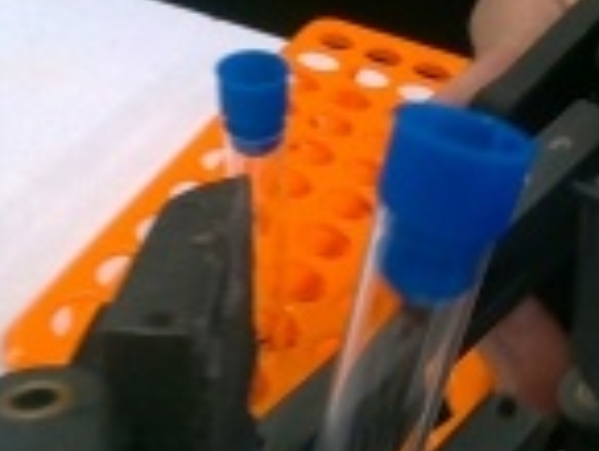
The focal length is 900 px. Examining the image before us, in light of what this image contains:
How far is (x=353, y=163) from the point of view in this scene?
328mm

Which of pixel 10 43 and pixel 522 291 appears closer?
pixel 522 291

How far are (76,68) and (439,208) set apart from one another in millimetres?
382

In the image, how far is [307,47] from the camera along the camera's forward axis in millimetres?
390

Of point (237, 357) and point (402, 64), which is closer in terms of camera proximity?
point (237, 357)

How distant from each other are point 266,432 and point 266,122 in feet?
0.277

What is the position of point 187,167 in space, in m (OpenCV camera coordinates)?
(-0.038, -0.020, 0.307)

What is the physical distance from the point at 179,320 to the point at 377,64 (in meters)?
0.322

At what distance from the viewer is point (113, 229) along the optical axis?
0.903ft

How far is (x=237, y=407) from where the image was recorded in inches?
3.39

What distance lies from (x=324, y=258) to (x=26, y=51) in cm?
23.1

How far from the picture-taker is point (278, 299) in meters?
0.262

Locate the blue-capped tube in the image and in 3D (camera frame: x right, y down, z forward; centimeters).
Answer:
[423, 283], at (1.3, 0.6, 9.3)

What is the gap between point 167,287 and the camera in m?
0.081

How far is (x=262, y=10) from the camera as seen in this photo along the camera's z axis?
1.157 metres

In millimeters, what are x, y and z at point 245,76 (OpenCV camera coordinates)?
(-11, -32, 197)

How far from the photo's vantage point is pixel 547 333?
0.495 ft

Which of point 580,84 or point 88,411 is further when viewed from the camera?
point 580,84
